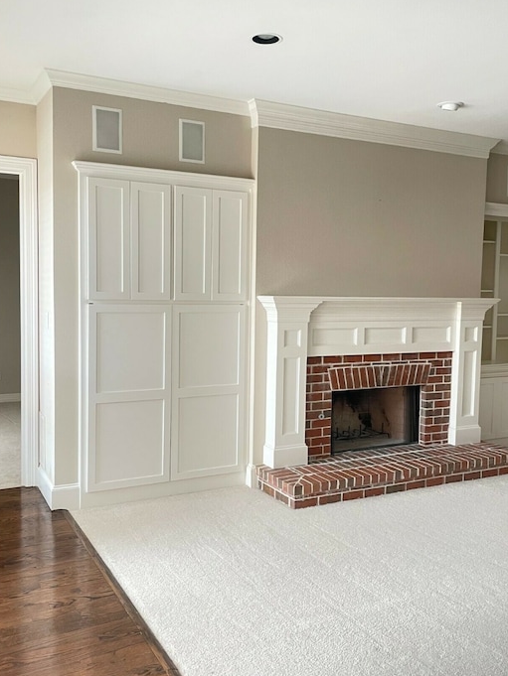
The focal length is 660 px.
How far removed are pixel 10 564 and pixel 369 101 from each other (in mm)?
3572

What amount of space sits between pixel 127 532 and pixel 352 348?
2129mm

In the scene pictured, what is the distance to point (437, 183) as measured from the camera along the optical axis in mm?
5292

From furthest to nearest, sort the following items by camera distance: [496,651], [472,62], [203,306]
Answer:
[203,306], [472,62], [496,651]

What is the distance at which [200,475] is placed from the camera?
181 inches

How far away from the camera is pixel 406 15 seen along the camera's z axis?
304 centimetres

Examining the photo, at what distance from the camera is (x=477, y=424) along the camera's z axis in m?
5.57

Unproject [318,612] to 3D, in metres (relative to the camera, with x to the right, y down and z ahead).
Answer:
(0.28, 1.22, 2.95)

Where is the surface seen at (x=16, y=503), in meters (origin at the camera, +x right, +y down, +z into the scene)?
(-1.55, 1.09, 4.31)

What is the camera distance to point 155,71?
3.88 m

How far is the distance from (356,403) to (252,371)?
3.90 feet

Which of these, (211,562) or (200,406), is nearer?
(211,562)

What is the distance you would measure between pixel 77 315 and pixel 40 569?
1.54m

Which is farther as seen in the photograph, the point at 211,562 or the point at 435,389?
the point at 435,389

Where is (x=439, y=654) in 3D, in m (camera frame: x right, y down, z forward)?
(0.73, 1.24, 2.62)

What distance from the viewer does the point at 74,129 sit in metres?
4.05

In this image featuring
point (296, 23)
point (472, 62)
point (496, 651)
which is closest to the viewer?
point (496, 651)

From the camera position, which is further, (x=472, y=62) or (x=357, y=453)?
(x=357, y=453)

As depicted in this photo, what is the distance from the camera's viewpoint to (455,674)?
2.49m

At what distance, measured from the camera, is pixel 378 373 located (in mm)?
5112

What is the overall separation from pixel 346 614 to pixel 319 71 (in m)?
2.92

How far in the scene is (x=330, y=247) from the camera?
488 centimetres

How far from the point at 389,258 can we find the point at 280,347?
3.97 ft
